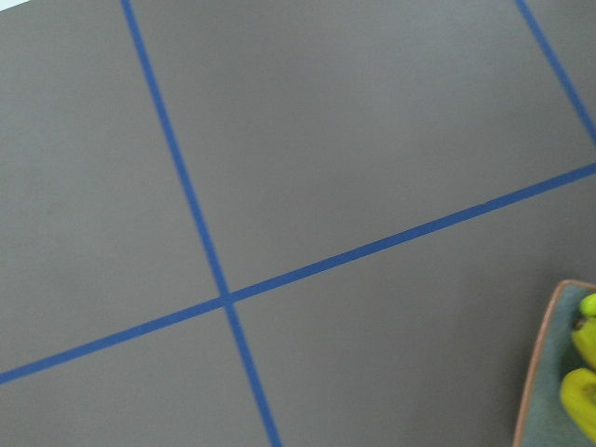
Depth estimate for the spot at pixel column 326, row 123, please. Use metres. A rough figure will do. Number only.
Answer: 0.43
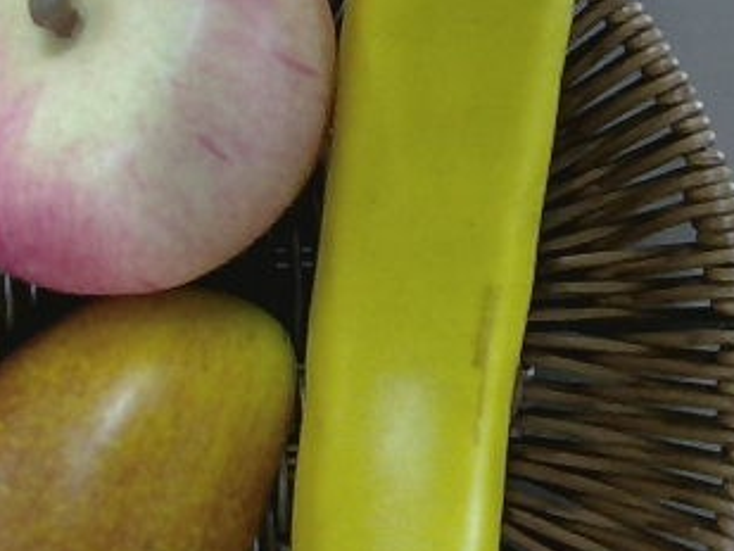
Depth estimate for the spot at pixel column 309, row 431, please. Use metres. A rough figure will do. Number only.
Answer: 0.18
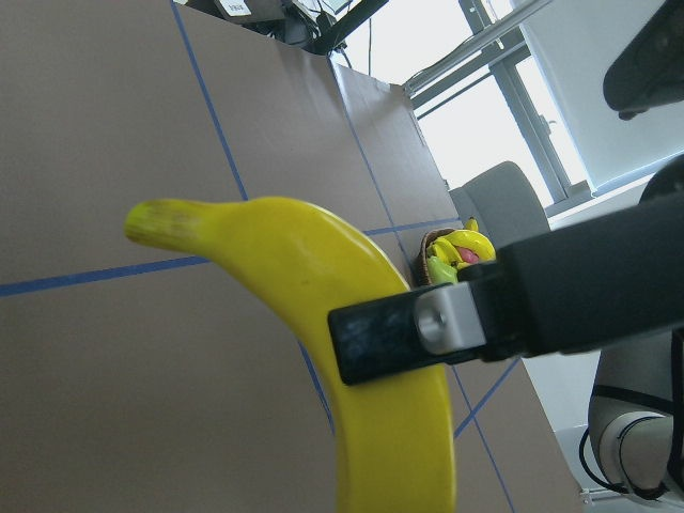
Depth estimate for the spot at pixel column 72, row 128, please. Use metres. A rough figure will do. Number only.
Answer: 0.52
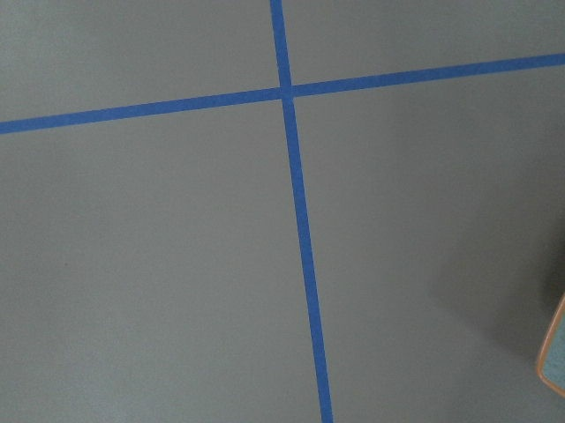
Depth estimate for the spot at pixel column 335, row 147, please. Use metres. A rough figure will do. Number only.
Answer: 0.35
